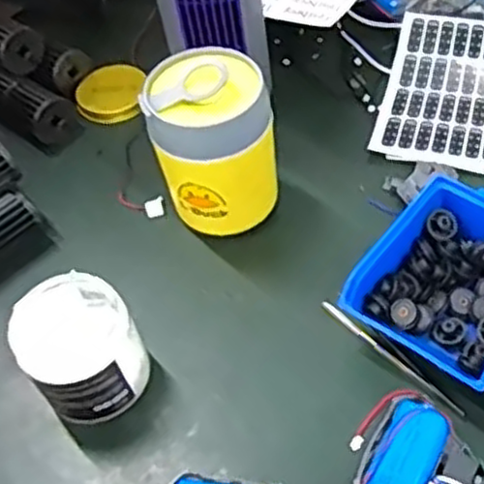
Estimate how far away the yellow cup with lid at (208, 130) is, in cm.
58.5
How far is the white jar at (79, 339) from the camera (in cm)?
50.5
